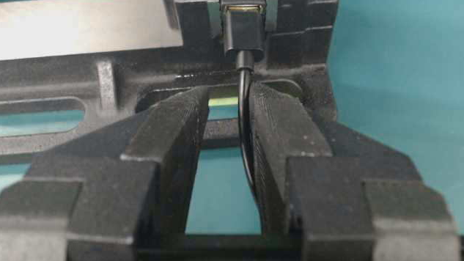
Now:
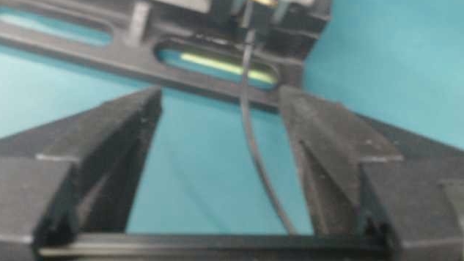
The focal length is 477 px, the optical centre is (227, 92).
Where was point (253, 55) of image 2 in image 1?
[259, 76]
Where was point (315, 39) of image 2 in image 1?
[330, 30]
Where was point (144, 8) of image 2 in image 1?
[108, 65]
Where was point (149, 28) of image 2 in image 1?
[122, 87]
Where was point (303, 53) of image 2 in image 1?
[322, 52]
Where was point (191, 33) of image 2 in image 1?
[176, 75]
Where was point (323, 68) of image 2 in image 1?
[351, 61]
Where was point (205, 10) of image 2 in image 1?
[181, 43]
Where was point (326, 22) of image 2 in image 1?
[337, 5]
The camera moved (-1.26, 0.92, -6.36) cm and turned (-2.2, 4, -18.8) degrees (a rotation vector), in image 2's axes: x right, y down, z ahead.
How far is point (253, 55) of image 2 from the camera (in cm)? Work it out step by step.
Same point in image 1: (259, 76)
Lens distortion: small
With the camera's turn undone = (259, 76) rotated by (2.2, -4, 18.8) degrees = (233, 64)
Parallax in x = 233 - 253 = -20 px
Pixels from centre = 233 - 227 = 6 px
Depth = (focal length · move right - pixels from centre · move ahead) / parallax = (477 · (-1.26) - 6 · (-6.36)) / (-20) = (-601.02 - (-38.16)) / (-20) = -562.86 / (-20) = 28.1 cm
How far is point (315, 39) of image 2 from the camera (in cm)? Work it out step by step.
Same point in image 1: (330, 30)
Lens distortion: small
With the camera's turn undone = (330, 30) rotated by (2.2, -4, 18.8) degrees = (314, 43)
Parallax in y = 43 - 39 = 4 px, too small to triangulate
Depth by eye ≈ 27.5 cm
